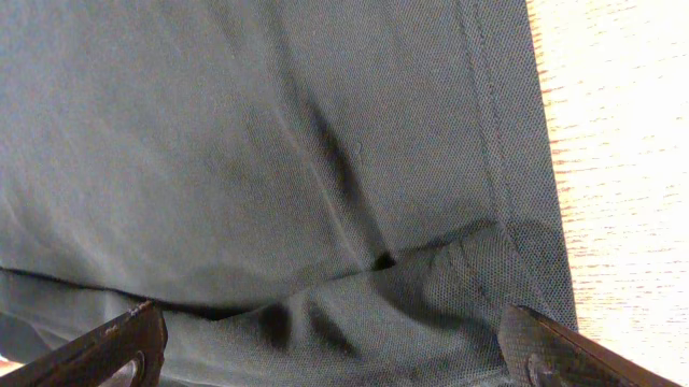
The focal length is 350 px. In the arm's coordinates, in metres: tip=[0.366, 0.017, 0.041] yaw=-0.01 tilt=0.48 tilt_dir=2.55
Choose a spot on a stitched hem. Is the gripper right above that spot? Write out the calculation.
Stitched hem: pixel (486, 118)
Going straight down, the gripper lands at: (391, 260)
Gap right in the picture ~ 0.031 m
Gap up in the picture ~ 0.055 m
Picture right, in the arm's axes = (cos(yaw), sin(yaw)) = (cos(-0.01), sin(-0.01)) = (1.000, -0.010)
Picture up, in the arm's axes = (-sin(yaw), cos(yaw)) = (0.010, 1.000)
Move = gap right * picture right + gap up * picture up = 0.031 * (1.000, -0.010) + 0.055 * (0.010, 1.000) = (0.032, 0.055) m
New position = tip + move = (0.366, 0.017) + (0.032, 0.055) = (0.398, 0.072) m
Distance to move = sqrt(0.032**2 + 0.055**2) = 0.064 m
Lined up (within 0.02 m)? 0.064 >= 0.02, so no
